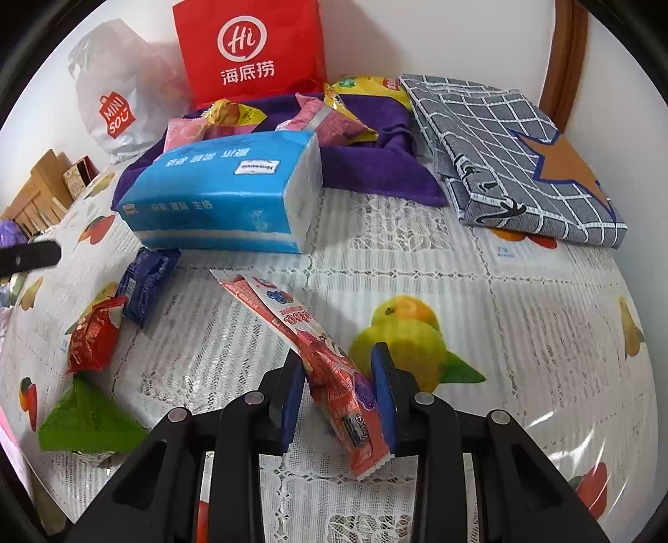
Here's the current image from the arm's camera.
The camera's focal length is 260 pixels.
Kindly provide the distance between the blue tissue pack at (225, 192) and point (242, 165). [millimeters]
24

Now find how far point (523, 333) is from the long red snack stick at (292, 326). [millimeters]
141

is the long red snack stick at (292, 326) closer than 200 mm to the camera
yes

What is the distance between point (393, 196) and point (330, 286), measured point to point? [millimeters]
103

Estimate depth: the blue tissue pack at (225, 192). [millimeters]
130

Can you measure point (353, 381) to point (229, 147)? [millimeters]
172

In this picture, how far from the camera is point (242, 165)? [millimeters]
140

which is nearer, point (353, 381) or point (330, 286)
point (353, 381)

